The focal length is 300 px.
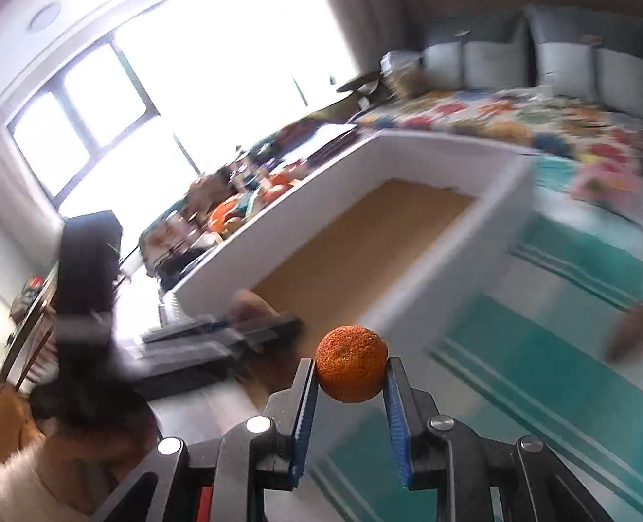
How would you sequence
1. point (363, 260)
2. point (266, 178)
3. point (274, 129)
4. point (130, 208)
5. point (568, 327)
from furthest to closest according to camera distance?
point (130, 208)
point (274, 129)
point (266, 178)
point (363, 260)
point (568, 327)

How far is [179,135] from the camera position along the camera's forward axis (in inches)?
99.92

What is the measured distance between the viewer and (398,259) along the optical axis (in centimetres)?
39.7

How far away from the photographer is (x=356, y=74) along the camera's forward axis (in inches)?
59.47

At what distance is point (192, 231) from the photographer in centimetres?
92.1

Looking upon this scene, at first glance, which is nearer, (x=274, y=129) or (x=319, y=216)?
(x=319, y=216)

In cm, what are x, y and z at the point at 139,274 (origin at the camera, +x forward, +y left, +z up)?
(237.8, 166.3, -8.1)

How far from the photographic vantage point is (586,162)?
0.313 metres

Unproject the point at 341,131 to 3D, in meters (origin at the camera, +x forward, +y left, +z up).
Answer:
(1.113, -0.071, 0.517)

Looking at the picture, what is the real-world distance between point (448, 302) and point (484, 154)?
0.229 metres

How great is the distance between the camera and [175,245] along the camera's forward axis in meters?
0.946

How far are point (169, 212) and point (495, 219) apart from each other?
4.159ft

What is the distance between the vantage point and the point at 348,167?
20.63 inches

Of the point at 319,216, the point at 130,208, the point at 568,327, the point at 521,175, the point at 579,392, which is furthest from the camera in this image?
the point at 130,208

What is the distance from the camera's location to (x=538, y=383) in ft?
0.672

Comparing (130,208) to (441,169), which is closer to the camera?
(441,169)

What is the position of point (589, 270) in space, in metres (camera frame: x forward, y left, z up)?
(0.250, -0.315, -0.002)

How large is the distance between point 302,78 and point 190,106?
123.6 cm

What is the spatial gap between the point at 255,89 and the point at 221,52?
0.578 metres

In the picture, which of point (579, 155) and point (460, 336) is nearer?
point (460, 336)

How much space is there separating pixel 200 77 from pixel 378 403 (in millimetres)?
3156

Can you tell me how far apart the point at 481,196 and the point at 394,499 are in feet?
1.381

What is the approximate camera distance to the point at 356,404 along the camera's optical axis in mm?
263
